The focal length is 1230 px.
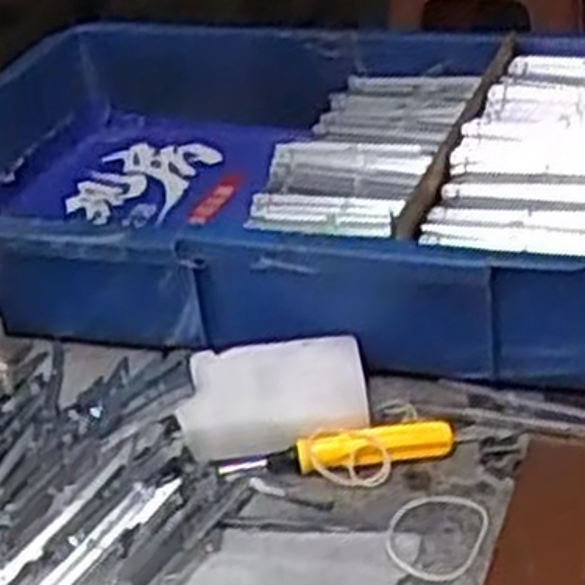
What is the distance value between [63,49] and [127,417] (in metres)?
0.310

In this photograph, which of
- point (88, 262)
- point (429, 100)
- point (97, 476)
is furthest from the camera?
point (429, 100)

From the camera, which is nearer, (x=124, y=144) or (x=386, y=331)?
(x=386, y=331)

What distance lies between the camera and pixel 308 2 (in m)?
2.200

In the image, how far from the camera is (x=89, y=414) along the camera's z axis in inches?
22.23

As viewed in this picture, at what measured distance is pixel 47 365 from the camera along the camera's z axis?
2.056ft

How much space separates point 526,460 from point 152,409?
0.573 feet

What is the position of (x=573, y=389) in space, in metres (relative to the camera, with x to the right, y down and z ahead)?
(0.128, 0.044, 0.553)

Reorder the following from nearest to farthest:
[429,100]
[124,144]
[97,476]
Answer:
[97,476]
[429,100]
[124,144]

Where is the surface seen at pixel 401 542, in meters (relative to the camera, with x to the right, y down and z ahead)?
(0.044, 0.100, 0.483)

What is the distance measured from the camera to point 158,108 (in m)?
0.838

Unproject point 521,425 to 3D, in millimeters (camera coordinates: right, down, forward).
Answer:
(102, 59, 540)

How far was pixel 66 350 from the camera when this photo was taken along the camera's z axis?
0.640m

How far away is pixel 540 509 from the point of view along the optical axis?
1.624 ft

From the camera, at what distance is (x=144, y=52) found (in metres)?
0.813

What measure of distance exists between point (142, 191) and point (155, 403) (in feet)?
0.763

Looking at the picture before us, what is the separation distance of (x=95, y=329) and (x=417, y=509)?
0.215 m

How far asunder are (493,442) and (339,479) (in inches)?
2.78

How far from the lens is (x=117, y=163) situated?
2.666 feet

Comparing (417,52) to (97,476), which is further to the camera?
(417,52)

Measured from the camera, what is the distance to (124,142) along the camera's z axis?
2.733 feet

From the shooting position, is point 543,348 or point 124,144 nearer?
point 543,348

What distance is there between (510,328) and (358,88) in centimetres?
25.8
